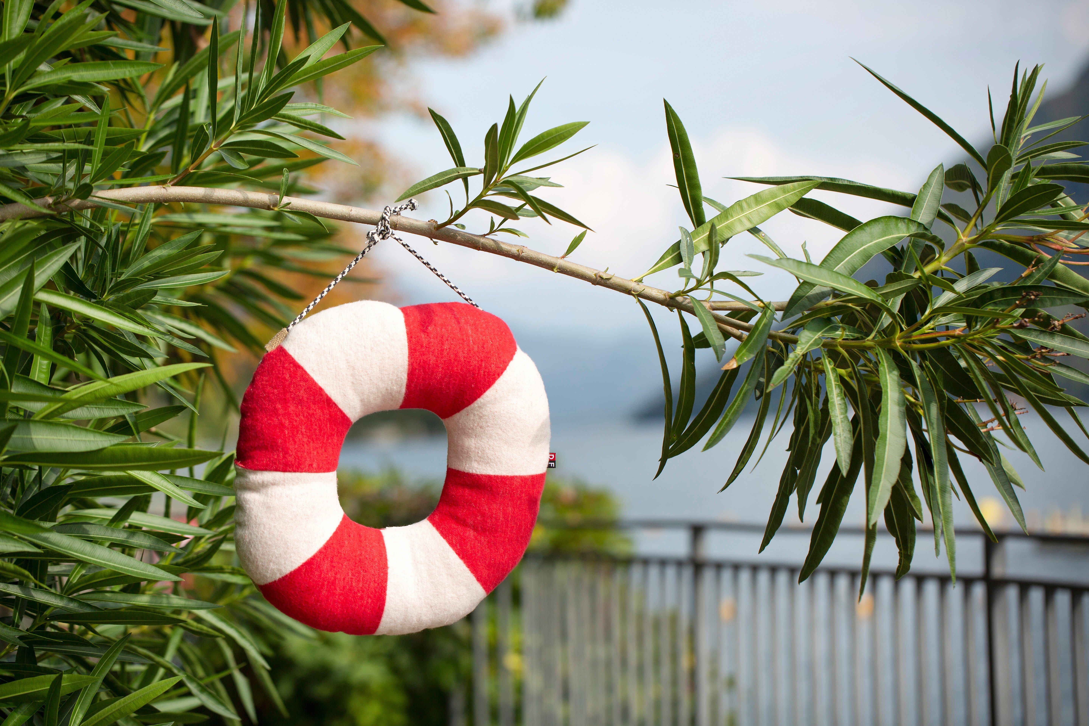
Depth to the red and white life ring pillow, please. Tell me briefly.

Roughly 456 mm from the viewpoint.

I'm wondering how far the red and white life ring pillow at 309,455 is from the narrow oleander leaf at 737,219. Tell me briefly.

roughly 295 mm

the depth at the braided hanging cord? Tell me briefly.

I'd say 493 mm.

If you stretched a string from the braided hanging cord at 371,243 straight to the green leaf at 939,456, how long would it be? Tell me briefly.

Around 365 mm.

At what distance from the camera does the green leaf at 939,456 appear? Tell me briefly.

I'd estimate 445 mm.

what is distance between the surface at 337,335 and the surface at 502,392
Tell me briefly.

About 107 mm, straight-line.

How far back from the lens is the narrow oleander leaf at 737,219? Tell me briefly.

I'd say 475 mm.

Depth to the surface at 337,335, please. Tell me briefly.

Close to 456 mm.

